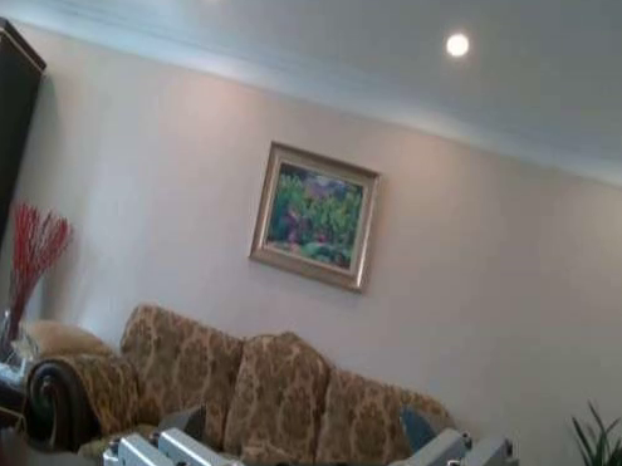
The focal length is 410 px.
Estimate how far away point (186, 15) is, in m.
2.911
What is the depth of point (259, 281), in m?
2.869
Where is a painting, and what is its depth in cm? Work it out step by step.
Location: (317, 206)
Edge pixels: (260, 206), (370, 228)
Apparent size = √((370 − 260)² + (228 − 206)²) = 112 px
True size ≈ 77.8 cm
Depth = focal length × true size / apparent size = 410 × 77.8 / 112 = 284.8 cm
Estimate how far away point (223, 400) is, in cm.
246.0
